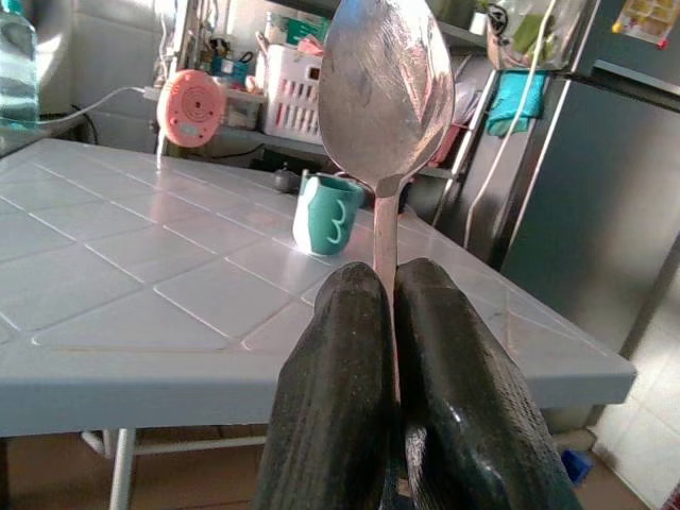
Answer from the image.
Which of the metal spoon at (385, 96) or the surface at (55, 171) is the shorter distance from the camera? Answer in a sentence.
Of the two, the metal spoon at (385, 96) and the surface at (55, 171), the one nearest the camera is the metal spoon at (385, 96).
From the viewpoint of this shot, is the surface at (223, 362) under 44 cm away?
yes
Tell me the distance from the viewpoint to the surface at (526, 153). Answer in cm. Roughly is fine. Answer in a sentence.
From where the picture was taken, the surface at (526, 153) is about 100 cm away.
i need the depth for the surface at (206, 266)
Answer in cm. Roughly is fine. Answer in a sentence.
Seen from the camera, the surface at (206, 266) lies at a depth of 46 cm.
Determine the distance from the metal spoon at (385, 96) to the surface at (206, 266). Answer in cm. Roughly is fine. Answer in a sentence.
Measured point to point, the metal spoon at (385, 96) and the surface at (206, 266) are 38 cm apart.
